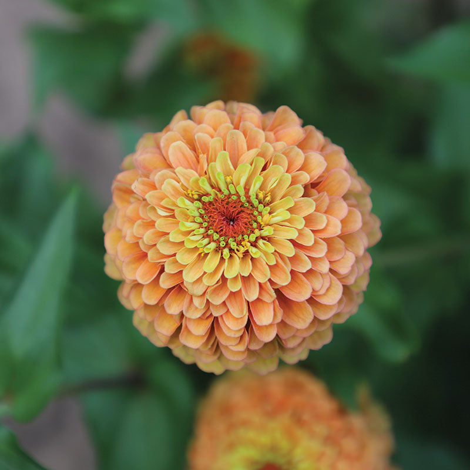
[request] Estimate the camera's range to the flower center at pixel [231, 220].
a) 20.5 centimetres b) 9.7 centimetres
[reply] a
[request] What depth would a depth sensor at the camera report for the orange petal at pixel [235, 145]?
a) 9.7 centimetres b) 20.1 centimetres c) 41.6 centimetres
[reply] b
[request] I'd like the distance from the camera to the pale peach petal at pixel [296, 312].
a) 10.0 centimetres b) 19.8 centimetres c) 39.4 centimetres d) 5.0 centimetres
[reply] b
[request] For pixel [310, 195] and pixel [4, 400], whose distance to the camera is larger?
a) pixel [310, 195] b) pixel [4, 400]
[reply] b
[request] What is the depth value of pixel [237, 194]?
a) 30.5 centimetres b) 20.5 centimetres
[reply] b
[request] Depth reading at pixel [245, 119]?
a) 14.1 centimetres b) 9.7 centimetres c) 6.7 centimetres d) 20.4 centimetres
[reply] d
[request] If you stretched a string from the flower center at pixel [231, 220] straight to pixel [310, 195], how long would it be?
[reply] 2.2 centimetres
